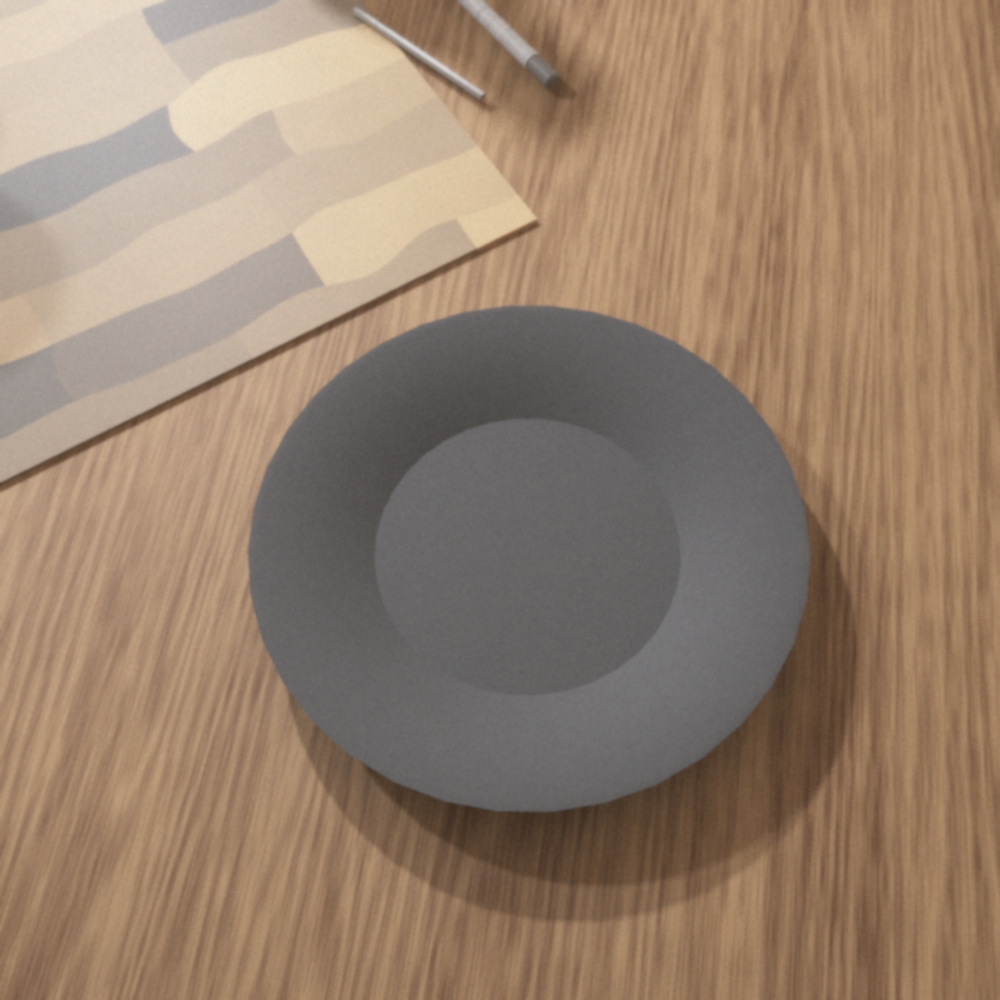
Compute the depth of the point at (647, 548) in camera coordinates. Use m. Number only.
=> 0.363
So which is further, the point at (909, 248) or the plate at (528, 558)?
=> point at (909, 248)
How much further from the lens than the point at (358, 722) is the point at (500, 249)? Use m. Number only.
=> 0.095
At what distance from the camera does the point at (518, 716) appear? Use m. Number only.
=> 0.336
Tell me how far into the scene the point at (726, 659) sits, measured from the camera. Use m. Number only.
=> 0.336
